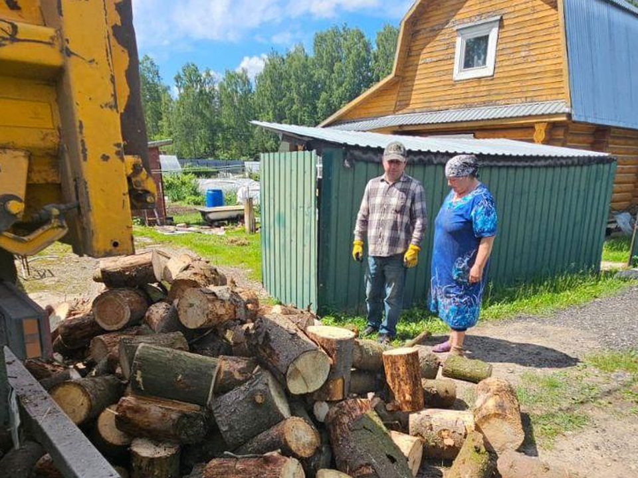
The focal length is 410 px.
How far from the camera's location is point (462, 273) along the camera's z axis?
3674 millimetres

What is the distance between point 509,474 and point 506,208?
4.74 m

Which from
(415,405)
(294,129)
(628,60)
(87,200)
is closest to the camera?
(87,200)

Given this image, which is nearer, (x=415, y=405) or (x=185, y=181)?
(x=415, y=405)

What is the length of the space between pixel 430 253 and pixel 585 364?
85.7 inches

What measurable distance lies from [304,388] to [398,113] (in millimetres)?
11713

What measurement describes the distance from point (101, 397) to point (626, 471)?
3.28 m

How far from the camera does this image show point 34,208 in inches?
66.1

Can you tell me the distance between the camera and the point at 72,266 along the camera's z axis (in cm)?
782

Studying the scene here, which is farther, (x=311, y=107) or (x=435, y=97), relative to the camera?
(x=311, y=107)

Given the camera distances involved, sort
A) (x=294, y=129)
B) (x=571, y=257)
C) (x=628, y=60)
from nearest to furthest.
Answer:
(x=294, y=129) → (x=571, y=257) → (x=628, y=60)

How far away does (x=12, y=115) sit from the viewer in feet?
5.09

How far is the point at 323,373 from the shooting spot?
2646 mm

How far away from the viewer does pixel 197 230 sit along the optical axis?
12.4m

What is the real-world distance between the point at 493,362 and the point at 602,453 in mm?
1355

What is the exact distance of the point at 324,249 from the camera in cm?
496

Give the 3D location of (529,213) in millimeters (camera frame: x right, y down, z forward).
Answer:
(3375, -410, 6648)

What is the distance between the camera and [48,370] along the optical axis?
286 cm

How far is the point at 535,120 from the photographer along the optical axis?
9438 mm

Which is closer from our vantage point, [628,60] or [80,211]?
[80,211]

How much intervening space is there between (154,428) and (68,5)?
78.0 inches

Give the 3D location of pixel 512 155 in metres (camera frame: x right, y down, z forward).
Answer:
(2.81, -1.22, 6.03)

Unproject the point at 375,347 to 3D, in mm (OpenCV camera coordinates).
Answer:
(441, 843, 3215)
